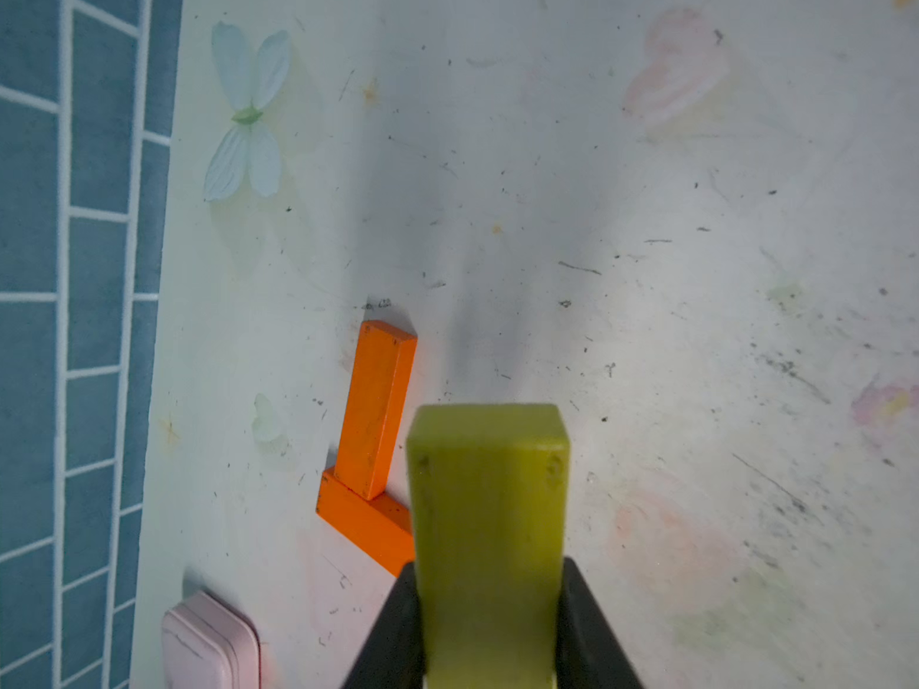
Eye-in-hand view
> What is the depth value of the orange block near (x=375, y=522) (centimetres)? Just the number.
22.3
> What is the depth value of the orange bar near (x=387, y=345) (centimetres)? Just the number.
20.6
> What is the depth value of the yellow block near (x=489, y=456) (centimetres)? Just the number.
7.0
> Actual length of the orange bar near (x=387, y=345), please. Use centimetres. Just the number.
9.4
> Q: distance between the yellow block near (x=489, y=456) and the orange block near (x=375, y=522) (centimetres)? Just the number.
18.1
